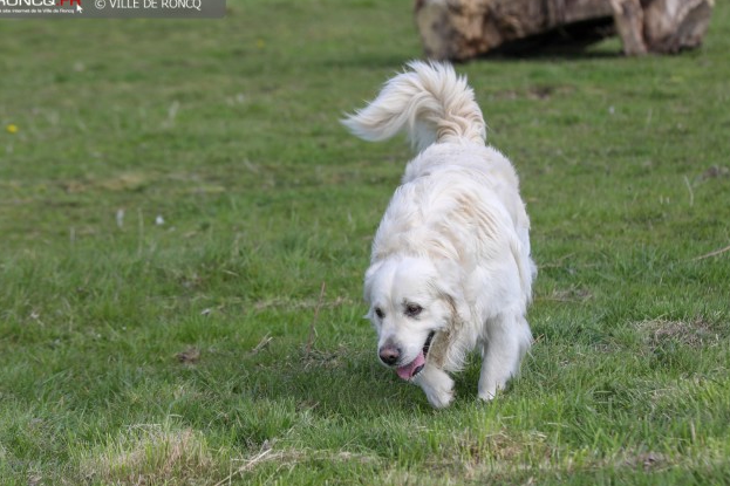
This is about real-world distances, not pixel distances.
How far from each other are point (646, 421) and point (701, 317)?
9.63ft

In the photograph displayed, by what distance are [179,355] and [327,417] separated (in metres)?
3.29

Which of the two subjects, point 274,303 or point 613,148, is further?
point 613,148

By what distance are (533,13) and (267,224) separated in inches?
376

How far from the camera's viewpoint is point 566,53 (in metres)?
29.6

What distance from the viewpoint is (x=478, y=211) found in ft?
36.1

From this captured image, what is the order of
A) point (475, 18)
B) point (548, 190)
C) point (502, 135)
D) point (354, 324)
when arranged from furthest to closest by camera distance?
point (475, 18) > point (502, 135) > point (548, 190) > point (354, 324)

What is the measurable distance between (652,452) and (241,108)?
64.6 feet

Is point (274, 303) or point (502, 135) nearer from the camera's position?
point (274, 303)

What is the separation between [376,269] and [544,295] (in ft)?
11.8

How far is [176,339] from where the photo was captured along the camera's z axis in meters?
14.4

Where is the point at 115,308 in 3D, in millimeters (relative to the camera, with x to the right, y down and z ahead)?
(-1732, 455, 15459)

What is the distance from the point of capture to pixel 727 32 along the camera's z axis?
97.9 feet

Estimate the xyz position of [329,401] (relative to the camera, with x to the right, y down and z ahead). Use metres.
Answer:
(-0.18, 0.79, 11.13)

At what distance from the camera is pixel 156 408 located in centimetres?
1124

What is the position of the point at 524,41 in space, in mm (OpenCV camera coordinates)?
(2117, -2677, 29569)

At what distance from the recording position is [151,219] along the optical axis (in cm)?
2012

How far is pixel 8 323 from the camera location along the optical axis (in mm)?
15172

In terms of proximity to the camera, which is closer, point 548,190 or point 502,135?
point 548,190

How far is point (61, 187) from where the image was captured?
74.0ft

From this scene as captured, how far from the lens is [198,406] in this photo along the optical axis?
36.8ft

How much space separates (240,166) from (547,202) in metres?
5.78

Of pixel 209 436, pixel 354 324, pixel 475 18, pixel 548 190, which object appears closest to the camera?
pixel 209 436
